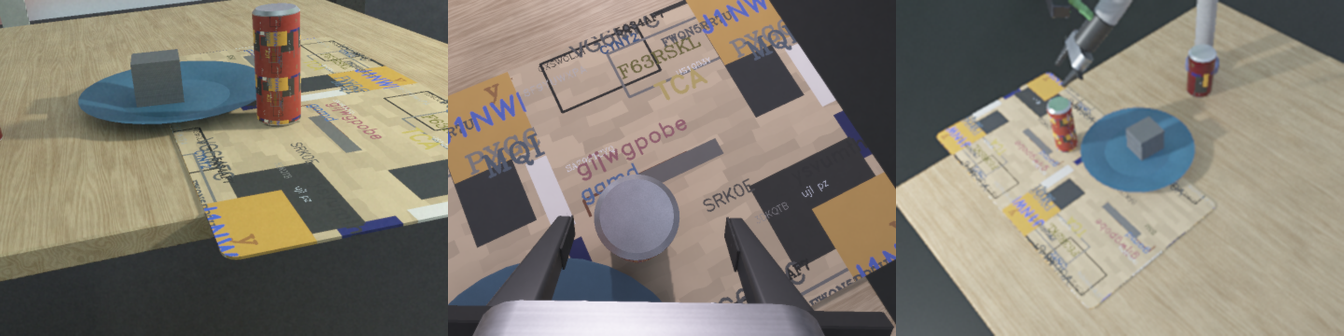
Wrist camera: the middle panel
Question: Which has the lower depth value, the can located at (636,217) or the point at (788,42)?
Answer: the can located at (636,217)

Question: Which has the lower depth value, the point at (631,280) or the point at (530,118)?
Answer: the point at (631,280)

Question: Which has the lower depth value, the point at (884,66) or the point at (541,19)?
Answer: the point at (541,19)

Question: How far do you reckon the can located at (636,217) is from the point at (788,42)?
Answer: about 30.2 centimeters

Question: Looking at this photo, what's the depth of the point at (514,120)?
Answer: about 36.9 centimeters

